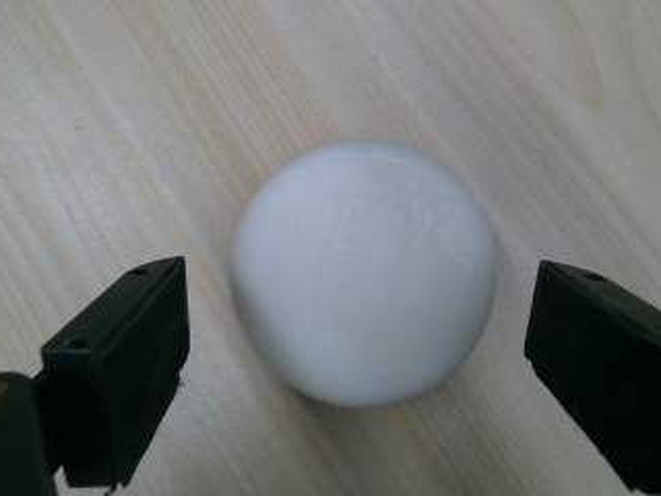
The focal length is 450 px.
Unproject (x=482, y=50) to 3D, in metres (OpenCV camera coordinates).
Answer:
(0.049, -0.064, 0.146)

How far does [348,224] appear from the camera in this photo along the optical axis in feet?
0.345

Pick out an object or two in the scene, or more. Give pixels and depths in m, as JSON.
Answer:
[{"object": "round white soap-like ball", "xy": [364, 271], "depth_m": 0.104}]

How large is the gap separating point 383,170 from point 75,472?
0.274 feet

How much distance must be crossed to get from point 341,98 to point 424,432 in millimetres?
108

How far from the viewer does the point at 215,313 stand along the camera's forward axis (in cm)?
13.8

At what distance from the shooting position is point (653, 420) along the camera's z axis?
2.58 inches

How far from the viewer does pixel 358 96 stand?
14.3 cm

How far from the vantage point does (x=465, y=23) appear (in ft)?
0.479

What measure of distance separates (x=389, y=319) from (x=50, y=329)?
0.346 feet

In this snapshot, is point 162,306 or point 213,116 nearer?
point 162,306

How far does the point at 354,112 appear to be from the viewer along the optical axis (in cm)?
14.3

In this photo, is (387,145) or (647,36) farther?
(647,36)

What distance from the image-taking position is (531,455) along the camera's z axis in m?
0.142

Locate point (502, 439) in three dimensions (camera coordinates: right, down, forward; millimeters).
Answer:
(54, 60, 142)

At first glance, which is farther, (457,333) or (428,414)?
(428,414)

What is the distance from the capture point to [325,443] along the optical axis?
0.138m
